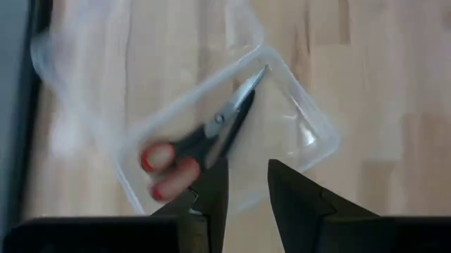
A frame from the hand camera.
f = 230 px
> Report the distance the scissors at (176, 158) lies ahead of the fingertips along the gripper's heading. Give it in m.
0.138 m from the fingertips.
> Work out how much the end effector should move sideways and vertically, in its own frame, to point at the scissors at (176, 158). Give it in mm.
The in-plane displacement from the gripper axis to the scissors at (176, 158) amounts to 69 mm to the left and 66 mm down.
